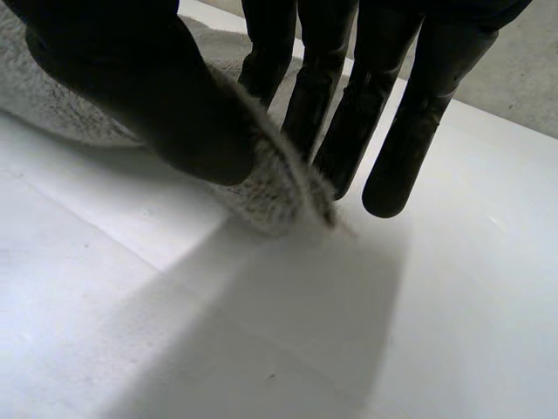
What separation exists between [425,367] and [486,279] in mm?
79

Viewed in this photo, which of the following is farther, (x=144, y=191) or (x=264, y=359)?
(x=144, y=191)

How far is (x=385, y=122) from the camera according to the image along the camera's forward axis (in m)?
0.356

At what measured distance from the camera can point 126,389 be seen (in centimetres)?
10.4

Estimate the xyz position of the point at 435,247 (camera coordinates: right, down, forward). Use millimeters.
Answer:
(92, 24, 198)

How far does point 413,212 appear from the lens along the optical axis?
221mm

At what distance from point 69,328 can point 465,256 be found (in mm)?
198

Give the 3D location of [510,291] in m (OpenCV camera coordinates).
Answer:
(0.128, 0.046, 0.186)

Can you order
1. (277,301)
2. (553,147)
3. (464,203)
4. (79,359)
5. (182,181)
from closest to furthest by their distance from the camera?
1. (79,359)
2. (277,301)
3. (182,181)
4. (464,203)
5. (553,147)

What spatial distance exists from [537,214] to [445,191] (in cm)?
7.8

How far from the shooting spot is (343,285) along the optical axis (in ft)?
0.523

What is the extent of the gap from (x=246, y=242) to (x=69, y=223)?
77mm

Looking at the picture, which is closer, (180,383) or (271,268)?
(180,383)

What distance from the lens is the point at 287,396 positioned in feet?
0.374

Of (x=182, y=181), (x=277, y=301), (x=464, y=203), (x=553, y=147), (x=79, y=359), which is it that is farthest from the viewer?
(x=553, y=147)

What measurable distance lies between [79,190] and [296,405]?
0.434ft

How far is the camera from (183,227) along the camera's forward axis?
0.522 ft

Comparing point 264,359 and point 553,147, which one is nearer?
point 264,359

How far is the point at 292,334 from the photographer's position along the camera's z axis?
0.133 meters

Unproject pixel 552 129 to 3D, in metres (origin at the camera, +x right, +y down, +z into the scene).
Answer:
(0.401, -0.112, 0.494)

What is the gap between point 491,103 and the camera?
51.7cm

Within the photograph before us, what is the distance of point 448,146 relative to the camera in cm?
34.1
